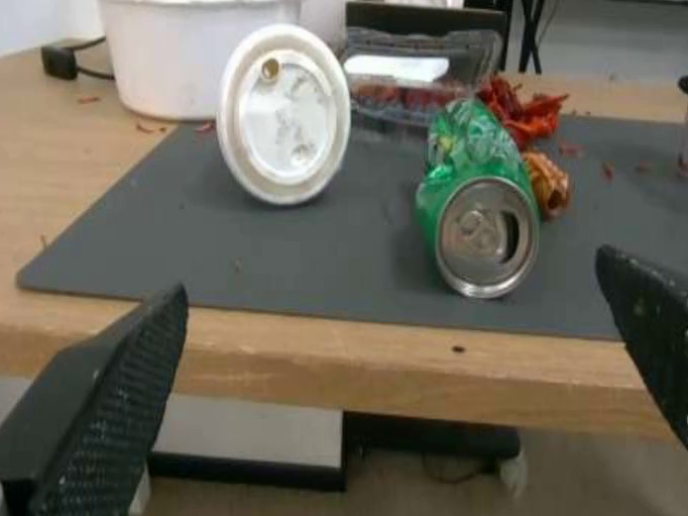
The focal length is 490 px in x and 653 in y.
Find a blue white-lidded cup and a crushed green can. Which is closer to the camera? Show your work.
Blue white-lidded cup: pixel (283, 112), depth ≈ 32.5 cm
Crushed green can: pixel (473, 207), depth ≈ 25.5 cm
Depths: 25.5 < 32.5
Answer: crushed green can
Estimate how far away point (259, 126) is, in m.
0.323
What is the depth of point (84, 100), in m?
0.546
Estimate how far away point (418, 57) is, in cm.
58.0
